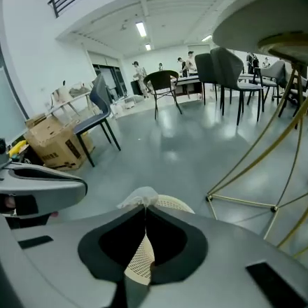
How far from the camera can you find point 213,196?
573mm

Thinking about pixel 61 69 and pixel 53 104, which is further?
pixel 61 69

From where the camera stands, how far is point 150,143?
3.896 feet

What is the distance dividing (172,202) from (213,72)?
1679 mm

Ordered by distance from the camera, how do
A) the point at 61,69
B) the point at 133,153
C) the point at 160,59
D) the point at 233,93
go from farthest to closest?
the point at 160,59
the point at 233,93
the point at 61,69
the point at 133,153

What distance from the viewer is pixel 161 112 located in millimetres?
1936

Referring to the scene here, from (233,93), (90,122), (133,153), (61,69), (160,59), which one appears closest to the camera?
(90,122)

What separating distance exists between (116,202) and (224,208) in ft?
2.25

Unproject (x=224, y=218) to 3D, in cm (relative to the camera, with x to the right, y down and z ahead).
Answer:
(37.9, 33.8, 46.3)

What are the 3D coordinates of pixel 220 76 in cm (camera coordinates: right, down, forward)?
(77.9, -88.2, 96.1)

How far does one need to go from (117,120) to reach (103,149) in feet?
3.89

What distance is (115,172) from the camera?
947 mm

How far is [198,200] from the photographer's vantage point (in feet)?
1.92

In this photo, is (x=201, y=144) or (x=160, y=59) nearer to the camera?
(x=201, y=144)

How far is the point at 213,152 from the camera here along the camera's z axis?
0.85 metres

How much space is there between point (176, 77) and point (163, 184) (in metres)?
1.50

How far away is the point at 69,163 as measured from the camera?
1.06m

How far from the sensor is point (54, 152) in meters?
0.94

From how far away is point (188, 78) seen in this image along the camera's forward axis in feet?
5.91

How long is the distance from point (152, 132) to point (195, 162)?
2.526ft

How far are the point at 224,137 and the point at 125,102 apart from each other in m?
4.50

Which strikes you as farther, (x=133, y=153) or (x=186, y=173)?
(x=133, y=153)

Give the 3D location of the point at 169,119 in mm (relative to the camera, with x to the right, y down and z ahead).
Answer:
(247, -532, 1583)
